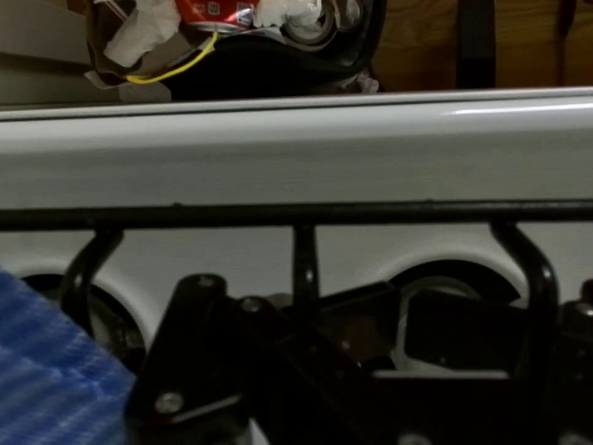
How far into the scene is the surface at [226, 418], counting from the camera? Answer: 8.5cm
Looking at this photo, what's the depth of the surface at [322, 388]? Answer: 8.2cm
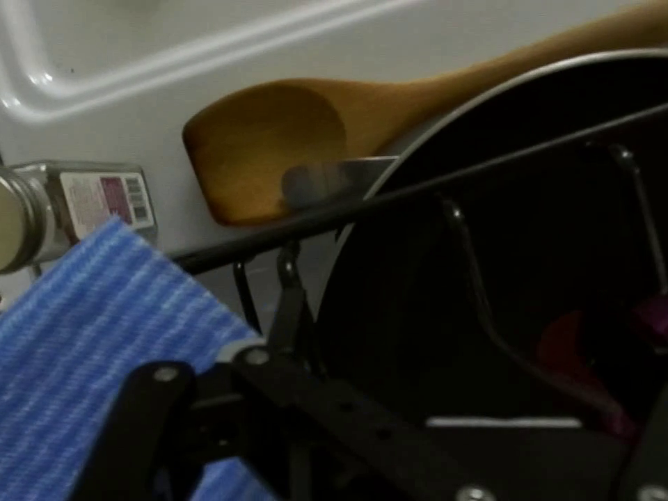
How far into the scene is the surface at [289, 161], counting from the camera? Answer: 27.2cm
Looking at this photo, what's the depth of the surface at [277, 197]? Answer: 27.4cm
